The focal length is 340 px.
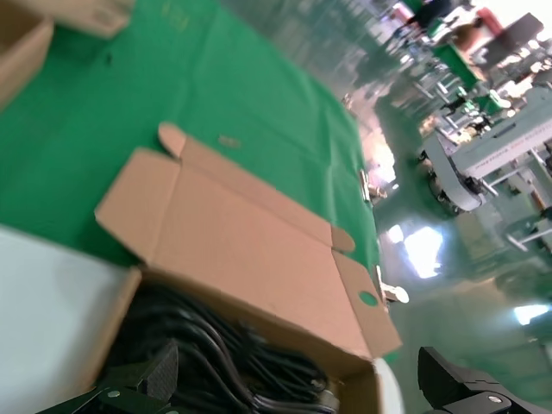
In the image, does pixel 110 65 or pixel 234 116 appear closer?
pixel 110 65

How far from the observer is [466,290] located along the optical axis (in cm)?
280.2

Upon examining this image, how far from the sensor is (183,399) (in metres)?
0.22

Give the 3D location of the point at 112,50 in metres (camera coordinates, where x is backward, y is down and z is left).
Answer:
(-0.409, -0.194, 0.202)

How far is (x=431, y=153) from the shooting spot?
337.0 centimetres

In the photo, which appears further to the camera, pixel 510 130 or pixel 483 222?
pixel 483 222

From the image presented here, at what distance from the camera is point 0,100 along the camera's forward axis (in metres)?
0.27

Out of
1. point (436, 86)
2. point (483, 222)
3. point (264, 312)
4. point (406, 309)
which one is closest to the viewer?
point (264, 312)

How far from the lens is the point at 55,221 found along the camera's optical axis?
0.27 meters

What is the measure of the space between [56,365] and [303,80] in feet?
2.15

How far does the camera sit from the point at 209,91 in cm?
49.1

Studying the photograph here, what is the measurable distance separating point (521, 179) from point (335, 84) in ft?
10.87

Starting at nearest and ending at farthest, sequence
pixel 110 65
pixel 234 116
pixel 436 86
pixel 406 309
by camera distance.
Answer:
pixel 110 65, pixel 234 116, pixel 406 309, pixel 436 86

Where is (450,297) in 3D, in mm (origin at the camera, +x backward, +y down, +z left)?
(-2560, 677, -1318)

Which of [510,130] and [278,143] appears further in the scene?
[510,130]

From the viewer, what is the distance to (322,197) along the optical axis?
0.54 meters

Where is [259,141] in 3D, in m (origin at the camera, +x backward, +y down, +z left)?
(-0.508, -0.101, 0.028)

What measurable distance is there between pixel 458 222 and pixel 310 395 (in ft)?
12.20

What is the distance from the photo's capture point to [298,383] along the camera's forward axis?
285 millimetres

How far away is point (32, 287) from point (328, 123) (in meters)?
0.58

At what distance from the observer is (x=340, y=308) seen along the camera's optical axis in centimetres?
36.5

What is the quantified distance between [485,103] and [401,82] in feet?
4.15

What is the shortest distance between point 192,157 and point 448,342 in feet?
7.89
